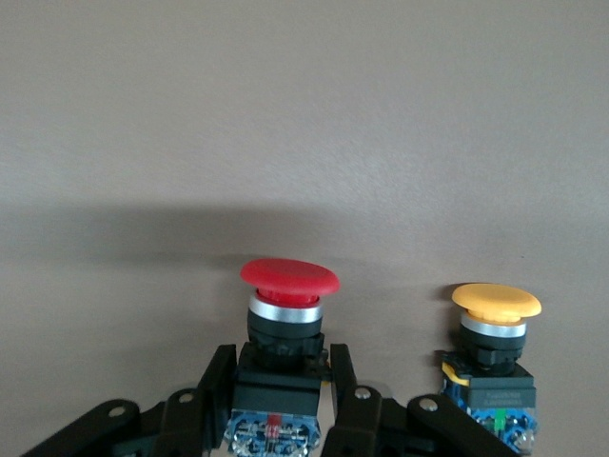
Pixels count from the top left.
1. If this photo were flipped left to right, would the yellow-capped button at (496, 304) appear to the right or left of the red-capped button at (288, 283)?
left
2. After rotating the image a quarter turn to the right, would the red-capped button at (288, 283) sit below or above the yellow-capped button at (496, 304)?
above
